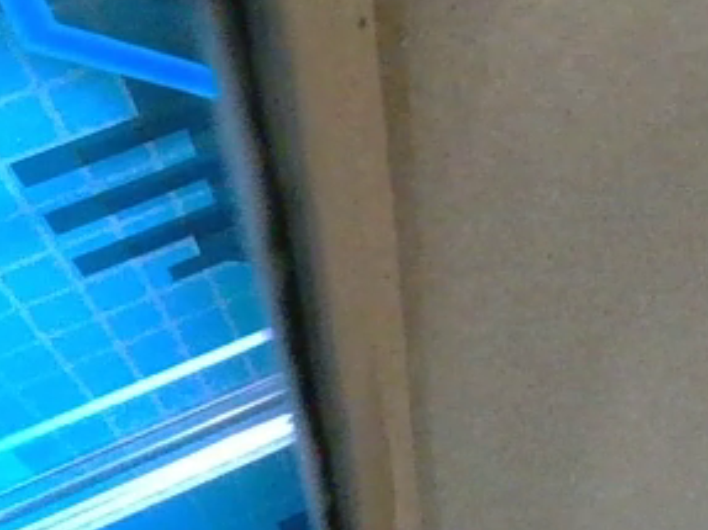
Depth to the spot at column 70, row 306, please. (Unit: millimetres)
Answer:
about 569 mm
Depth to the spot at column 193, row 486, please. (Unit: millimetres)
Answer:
about 725 mm
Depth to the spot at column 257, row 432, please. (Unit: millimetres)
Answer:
about 716 mm
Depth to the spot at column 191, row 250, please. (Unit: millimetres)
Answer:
about 570 mm
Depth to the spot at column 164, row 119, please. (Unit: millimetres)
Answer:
about 479 mm
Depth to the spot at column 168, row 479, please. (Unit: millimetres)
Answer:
about 715 mm
